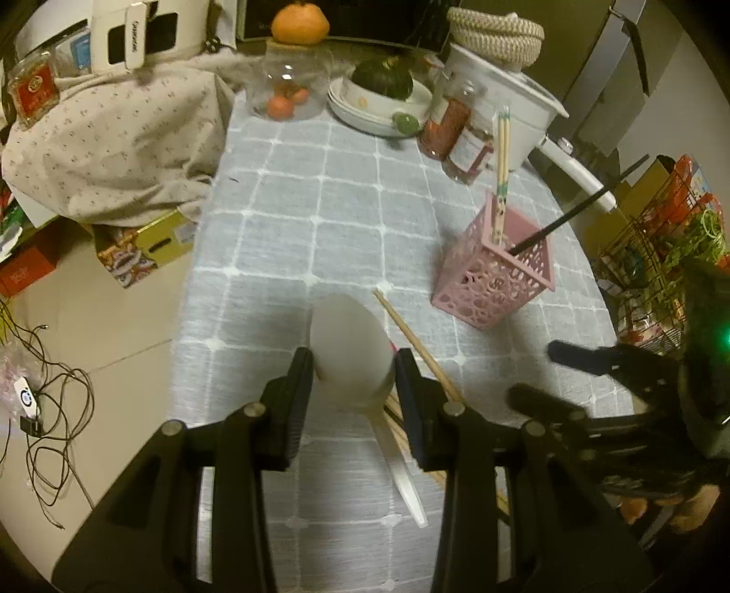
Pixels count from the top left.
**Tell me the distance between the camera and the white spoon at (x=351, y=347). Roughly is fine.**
Around 4 inches

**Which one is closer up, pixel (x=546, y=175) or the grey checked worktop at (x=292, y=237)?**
The grey checked worktop at (x=292, y=237)

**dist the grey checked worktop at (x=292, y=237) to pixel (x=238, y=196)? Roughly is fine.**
Around 3 inches

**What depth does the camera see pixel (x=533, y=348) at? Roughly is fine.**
Around 10 inches

